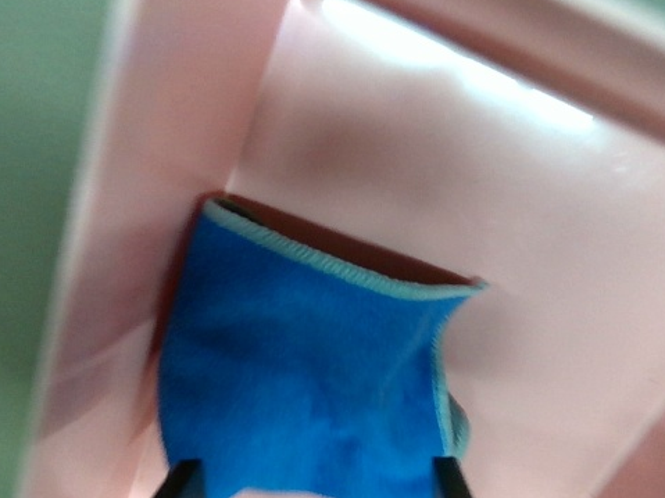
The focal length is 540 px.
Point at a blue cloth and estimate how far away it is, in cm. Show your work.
Position in the image: (303, 383)
Endpoints: (166, 341), (467, 422)
Size in the image = sqrt((467 - 166)^2 + (422 - 341)^2) = 312 px
Real size ≈ 13.7 cm
Depth = focal length * real size / size in the image = 540 * 13.7 / 312 = 23.7 cm
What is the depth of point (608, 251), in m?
0.21
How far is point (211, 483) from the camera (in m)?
0.23
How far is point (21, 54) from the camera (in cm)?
21.0
